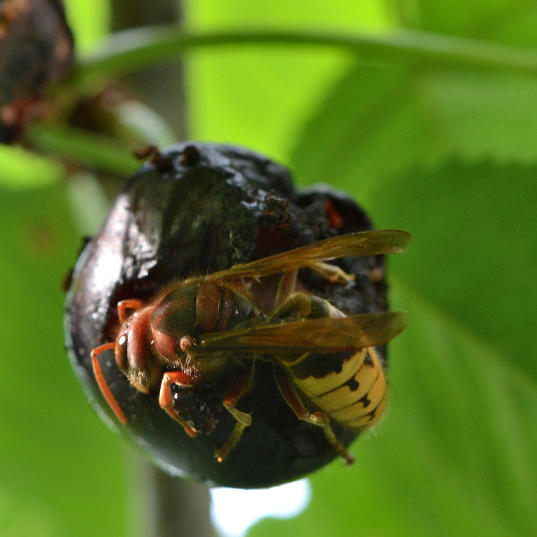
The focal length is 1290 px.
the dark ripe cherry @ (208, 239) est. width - 23 mm
